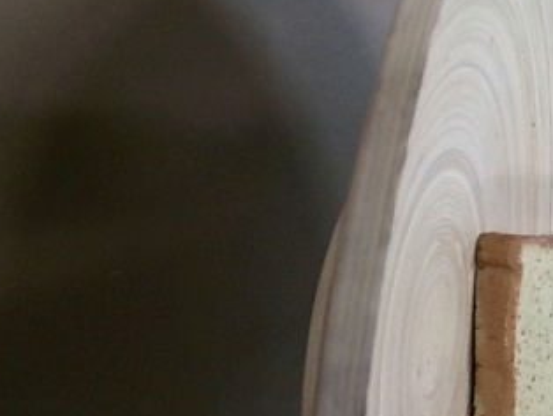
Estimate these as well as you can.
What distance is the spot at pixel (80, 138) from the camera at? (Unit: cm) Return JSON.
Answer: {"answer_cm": 19.5}
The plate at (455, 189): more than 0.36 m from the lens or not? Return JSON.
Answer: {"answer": false}
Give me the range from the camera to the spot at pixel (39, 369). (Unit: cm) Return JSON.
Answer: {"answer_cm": 18.9}
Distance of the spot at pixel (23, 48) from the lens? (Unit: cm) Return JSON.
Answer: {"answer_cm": 18.0}
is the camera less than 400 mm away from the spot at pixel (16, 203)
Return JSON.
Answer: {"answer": true}
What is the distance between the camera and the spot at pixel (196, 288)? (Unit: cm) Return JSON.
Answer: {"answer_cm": 23.9}
